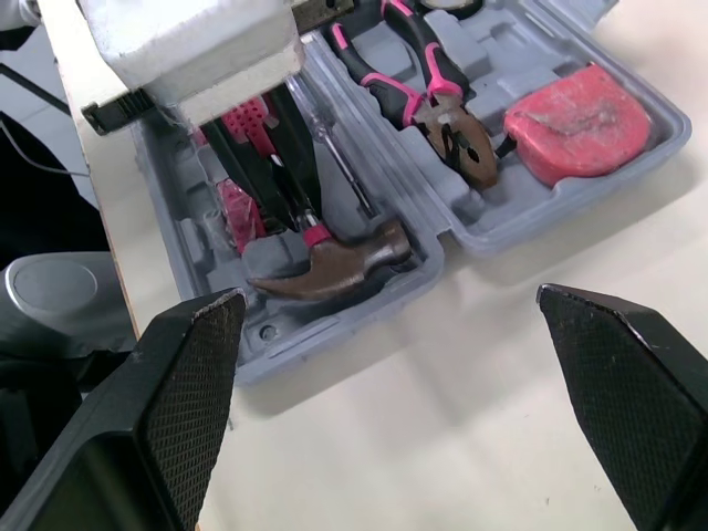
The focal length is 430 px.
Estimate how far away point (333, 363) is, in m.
0.201
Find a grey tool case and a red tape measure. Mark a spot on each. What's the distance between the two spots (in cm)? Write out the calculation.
Grey tool case: at (331, 333), depth ~ 18.9 cm
Red tape measure: at (575, 123), depth ~ 20.7 cm
Difference across the image ~ 15.3 cm
Depth difference = 20.7 - 18.9 = 1.8 cm
Distance = sqrt(difference across the image**2 + depth difference**2) = sqrt(15.3**2 + 1.8**2) = 15.4 cm
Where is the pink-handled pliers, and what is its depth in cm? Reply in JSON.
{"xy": [447, 114], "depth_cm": 22.7}
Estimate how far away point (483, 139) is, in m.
0.217
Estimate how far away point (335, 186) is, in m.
0.224
